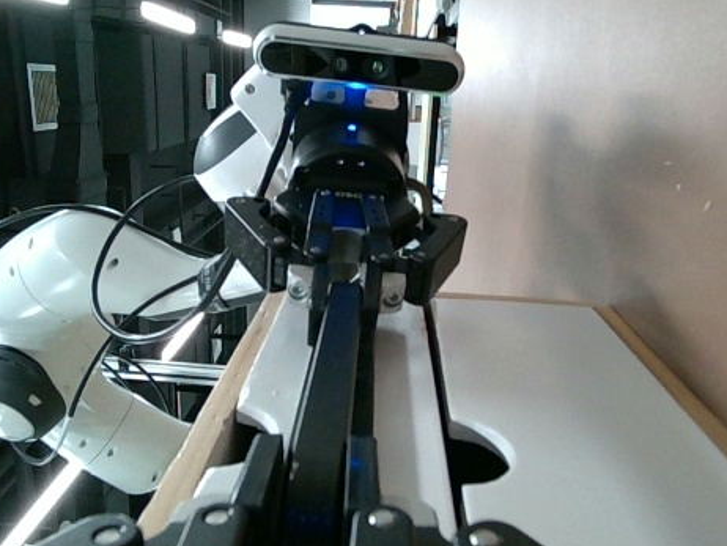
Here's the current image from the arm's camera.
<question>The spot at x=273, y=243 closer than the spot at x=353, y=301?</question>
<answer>No</answer>
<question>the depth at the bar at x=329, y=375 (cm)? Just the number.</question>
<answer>17.8</answer>
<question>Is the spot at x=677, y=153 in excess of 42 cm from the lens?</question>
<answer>No</answer>
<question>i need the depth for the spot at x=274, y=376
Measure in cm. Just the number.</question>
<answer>24.0</answer>
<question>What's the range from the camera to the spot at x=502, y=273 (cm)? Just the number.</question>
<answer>69.8</answer>
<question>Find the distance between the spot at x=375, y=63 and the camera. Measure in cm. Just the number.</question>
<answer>29.0</answer>
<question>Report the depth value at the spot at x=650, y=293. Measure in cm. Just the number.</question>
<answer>32.0</answer>
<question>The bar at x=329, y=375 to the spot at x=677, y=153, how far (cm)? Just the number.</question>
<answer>22.0</answer>
